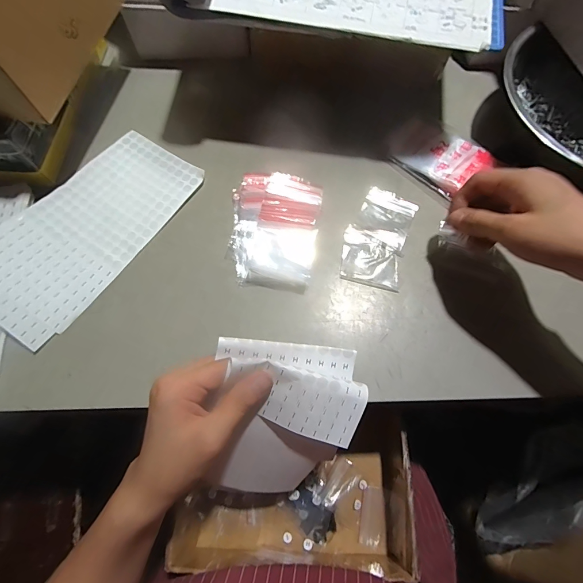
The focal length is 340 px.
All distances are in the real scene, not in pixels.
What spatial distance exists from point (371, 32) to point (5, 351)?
46.6 centimetres

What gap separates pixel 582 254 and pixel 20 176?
54.4 centimetres

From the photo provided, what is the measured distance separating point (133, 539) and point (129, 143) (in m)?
0.416

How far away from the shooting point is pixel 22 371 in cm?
32.6

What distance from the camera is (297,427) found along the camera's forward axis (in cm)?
29.3

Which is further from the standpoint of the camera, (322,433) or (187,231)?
(187,231)

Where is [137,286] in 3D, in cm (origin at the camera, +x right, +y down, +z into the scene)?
(-16.4, -0.5, 36.0)

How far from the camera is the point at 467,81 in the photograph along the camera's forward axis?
18.14 inches

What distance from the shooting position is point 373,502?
0.406 m

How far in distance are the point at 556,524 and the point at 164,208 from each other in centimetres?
79.8

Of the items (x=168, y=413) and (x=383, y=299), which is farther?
(x=383, y=299)

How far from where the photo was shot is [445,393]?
1.032ft

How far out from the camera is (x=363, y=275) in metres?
0.359

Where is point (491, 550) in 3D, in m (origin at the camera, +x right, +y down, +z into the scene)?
(0.370, 0.479, 0.626)

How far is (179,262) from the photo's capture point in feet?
1.200

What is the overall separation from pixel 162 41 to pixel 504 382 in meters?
0.578

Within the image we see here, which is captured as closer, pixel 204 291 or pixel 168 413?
pixel 168 413

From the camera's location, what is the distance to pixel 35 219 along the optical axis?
374 millimetres

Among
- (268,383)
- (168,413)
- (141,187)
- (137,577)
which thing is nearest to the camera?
(168,413)

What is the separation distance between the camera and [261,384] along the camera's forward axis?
0.272m

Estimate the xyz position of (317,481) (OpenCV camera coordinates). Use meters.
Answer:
(0.031, 0.228, 0.407)

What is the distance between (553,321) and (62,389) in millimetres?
496

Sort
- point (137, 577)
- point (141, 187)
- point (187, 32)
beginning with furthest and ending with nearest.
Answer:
1. point (187, 32)
2. point (141, 187)
3. point (137, 577)
